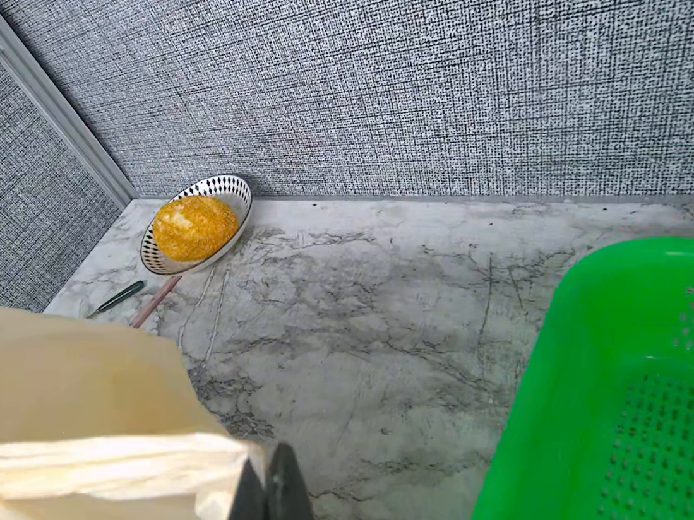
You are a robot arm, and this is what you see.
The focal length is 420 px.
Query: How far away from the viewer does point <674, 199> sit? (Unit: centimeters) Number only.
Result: 47.0
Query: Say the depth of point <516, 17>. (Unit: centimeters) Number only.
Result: 39.6
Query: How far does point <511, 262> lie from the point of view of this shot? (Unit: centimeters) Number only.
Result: 49.5
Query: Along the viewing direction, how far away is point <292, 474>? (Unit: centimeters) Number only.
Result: 8.7
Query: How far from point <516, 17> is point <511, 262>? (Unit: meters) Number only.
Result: 0.227
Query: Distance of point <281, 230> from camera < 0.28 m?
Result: no
